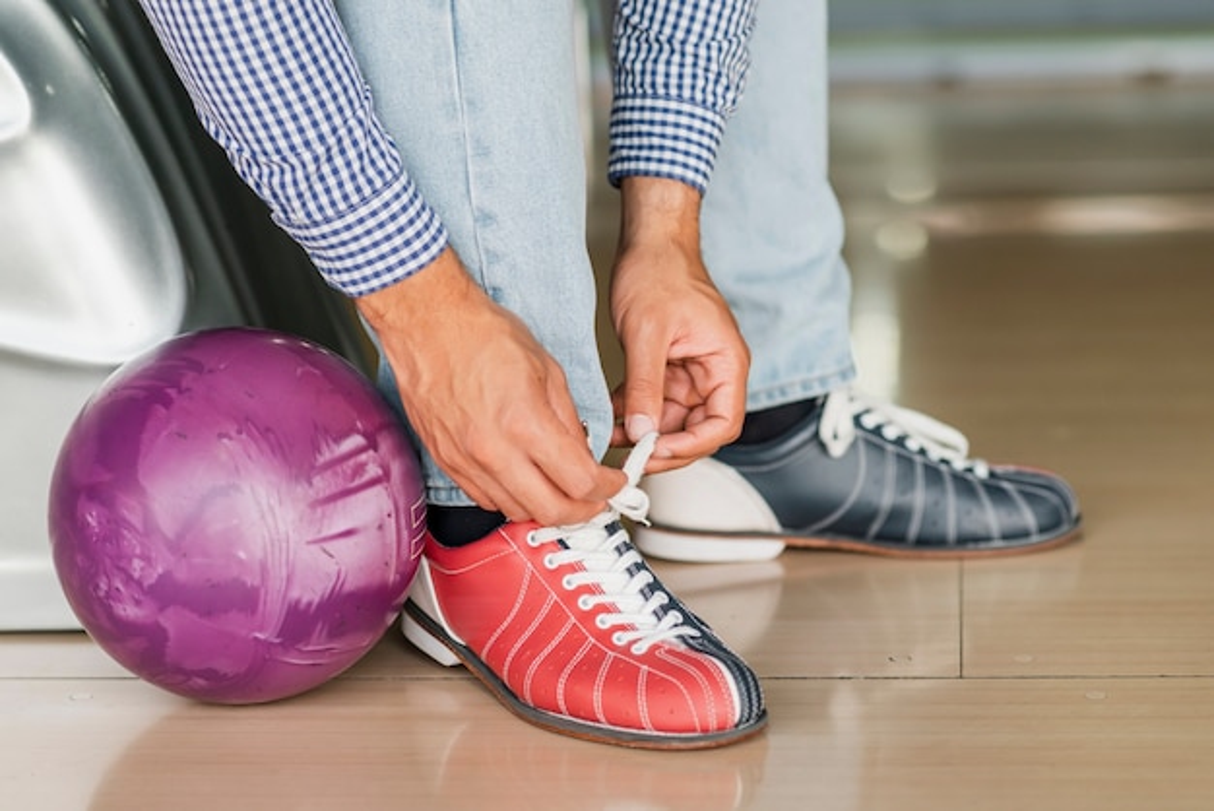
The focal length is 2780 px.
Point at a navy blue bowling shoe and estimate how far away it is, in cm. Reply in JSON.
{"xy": [856, 491], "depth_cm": 189.6}
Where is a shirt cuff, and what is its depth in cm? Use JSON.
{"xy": [375, 241], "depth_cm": 153.2}
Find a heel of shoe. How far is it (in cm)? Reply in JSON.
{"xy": [704, 546], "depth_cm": 189.6}
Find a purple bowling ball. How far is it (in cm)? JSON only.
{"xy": [235, 515], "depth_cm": 157.2}
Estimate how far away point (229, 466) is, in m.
1.576
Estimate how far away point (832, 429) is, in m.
1.896
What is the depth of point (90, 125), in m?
1.720
